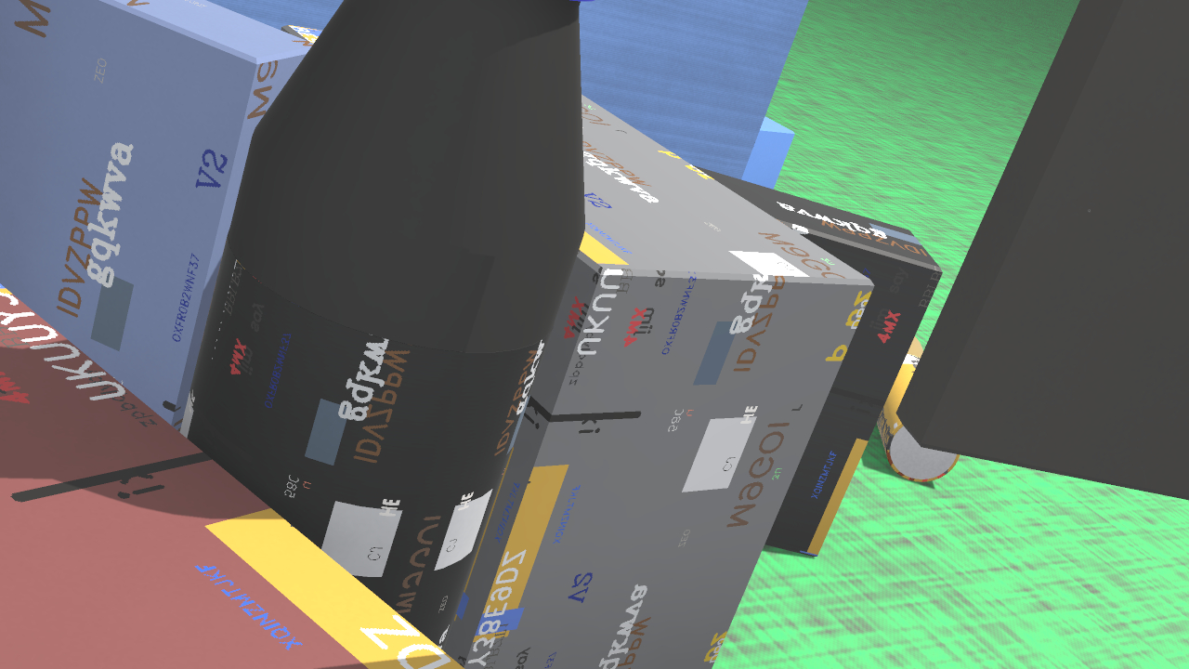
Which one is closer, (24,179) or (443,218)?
(443,218)

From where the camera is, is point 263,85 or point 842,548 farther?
point 842,548

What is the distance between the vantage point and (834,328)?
257 mm

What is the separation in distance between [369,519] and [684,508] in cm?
8.2

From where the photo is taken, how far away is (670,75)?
42.6cm

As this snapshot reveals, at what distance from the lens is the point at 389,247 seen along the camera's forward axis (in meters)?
0.173

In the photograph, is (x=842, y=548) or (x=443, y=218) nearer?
(x=443, y=218)

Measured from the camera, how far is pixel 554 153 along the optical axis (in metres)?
0.181

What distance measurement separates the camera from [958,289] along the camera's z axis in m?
0.182

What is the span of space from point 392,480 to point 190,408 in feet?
0.105

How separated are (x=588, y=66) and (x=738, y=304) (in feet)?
0.620

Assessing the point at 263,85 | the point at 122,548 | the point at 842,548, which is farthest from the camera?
the point at 842,548

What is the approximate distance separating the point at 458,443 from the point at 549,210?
1.30 inches

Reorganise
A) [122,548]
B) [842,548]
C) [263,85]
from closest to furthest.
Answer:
[122,548], [263,85], [842,548]

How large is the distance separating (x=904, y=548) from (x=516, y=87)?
0.759 feet

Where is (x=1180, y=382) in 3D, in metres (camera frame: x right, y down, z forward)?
(0.077, 0.006, 0.188)

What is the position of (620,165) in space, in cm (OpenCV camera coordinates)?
(0.5, -3.2, 27.3)

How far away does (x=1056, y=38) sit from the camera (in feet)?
6.572

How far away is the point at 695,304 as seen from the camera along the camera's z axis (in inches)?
9.11

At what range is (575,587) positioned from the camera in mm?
249

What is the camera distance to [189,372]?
0.275 m

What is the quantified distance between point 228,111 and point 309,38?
0.038 metres

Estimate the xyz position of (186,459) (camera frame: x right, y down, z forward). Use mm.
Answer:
(-53, 16, 186)
